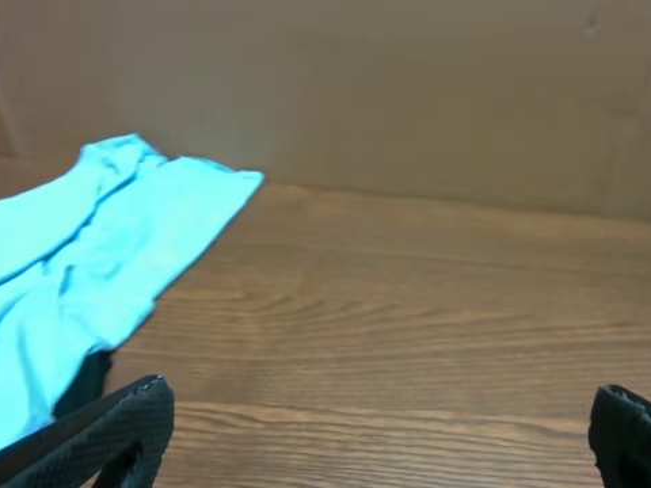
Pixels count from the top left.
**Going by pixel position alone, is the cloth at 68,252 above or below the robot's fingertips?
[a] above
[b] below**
[a]

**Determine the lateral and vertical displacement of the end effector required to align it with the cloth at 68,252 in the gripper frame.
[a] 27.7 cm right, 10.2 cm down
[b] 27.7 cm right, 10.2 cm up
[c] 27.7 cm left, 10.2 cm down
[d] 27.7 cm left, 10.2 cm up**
[c]

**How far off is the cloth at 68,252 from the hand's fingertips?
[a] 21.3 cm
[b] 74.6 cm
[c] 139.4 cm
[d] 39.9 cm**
[d]

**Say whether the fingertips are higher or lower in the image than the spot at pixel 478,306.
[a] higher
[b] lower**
[b]

